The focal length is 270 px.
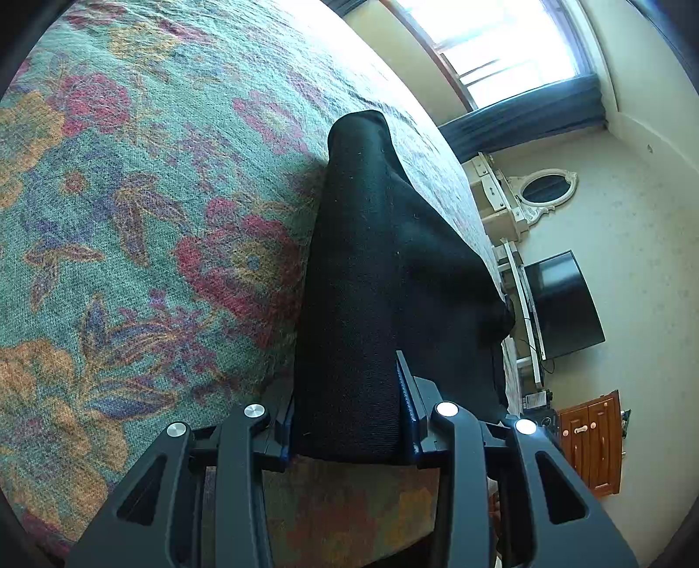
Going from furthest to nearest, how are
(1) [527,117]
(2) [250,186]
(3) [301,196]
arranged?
(1) [527,117] → (3) [301,196] → (2) [250,186]

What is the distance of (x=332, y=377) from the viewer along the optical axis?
9.0 centimetres

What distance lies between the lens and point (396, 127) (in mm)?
486

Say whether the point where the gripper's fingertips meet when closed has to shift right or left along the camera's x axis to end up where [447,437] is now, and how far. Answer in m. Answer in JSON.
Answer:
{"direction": "right", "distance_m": 0.030}

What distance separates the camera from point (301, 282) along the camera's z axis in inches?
5.84

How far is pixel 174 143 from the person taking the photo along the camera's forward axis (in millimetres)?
102

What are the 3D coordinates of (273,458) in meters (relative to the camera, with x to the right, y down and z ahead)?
(-0.022, 0.047, 0.063)

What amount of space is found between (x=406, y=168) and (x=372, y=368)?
417 millimetres

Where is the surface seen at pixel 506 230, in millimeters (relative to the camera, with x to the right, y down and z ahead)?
(1474, -568, 2173)

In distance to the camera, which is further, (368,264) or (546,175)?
(546,175)

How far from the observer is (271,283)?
13.1 cm

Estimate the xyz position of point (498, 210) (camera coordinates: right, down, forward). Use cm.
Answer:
(134.3, -73.5, 209.4)

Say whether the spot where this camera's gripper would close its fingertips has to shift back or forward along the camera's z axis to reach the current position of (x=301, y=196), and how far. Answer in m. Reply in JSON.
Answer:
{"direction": "forward", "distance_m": 0.041}

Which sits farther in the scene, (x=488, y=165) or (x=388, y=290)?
(x=488, y=165)

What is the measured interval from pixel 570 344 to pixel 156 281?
2.012 m

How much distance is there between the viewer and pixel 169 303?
0.087 metres

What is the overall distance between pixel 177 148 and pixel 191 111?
0.121ft

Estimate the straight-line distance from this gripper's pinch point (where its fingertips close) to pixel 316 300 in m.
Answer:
0.039

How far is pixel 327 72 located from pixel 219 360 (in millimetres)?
423

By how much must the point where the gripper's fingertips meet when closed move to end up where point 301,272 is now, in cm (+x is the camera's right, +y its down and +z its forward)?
(-2.7, -4.5, 1.9)

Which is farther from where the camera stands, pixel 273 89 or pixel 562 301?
pixel 562 301

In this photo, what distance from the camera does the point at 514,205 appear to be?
2269 mm

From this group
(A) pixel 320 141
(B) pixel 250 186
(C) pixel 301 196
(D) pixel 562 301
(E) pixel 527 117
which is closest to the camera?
(B) pixel 250 186

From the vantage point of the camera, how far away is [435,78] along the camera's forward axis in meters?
2.113

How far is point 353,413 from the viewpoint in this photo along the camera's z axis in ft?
0.271

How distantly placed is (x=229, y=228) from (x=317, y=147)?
5.29 inches

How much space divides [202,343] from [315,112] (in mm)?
246
